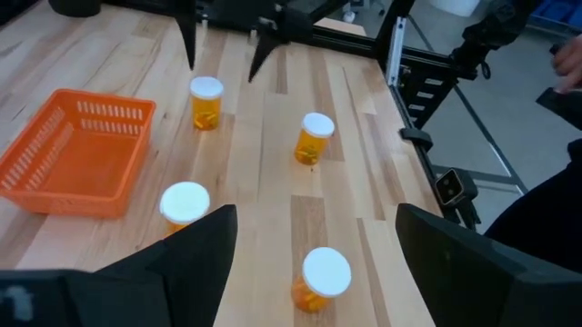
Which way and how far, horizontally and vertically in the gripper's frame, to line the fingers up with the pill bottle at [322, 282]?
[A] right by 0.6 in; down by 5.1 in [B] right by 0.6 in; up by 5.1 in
A
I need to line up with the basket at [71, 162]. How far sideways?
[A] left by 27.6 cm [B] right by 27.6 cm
A
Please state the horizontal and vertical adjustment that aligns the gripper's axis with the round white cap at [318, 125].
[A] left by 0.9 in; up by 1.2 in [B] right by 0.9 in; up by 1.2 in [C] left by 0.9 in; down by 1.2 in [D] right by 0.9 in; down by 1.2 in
D
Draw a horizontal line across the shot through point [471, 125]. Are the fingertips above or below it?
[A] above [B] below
B
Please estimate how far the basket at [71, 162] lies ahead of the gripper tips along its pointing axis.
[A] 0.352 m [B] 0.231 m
B
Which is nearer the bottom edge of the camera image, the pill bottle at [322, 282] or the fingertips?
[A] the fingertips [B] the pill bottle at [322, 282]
B
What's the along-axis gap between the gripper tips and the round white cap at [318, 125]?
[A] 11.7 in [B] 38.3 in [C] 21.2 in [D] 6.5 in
A
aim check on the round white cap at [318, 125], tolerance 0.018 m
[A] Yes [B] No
B
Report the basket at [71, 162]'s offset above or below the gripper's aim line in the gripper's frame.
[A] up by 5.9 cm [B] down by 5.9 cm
B
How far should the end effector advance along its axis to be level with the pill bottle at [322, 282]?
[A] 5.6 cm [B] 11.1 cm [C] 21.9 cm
B
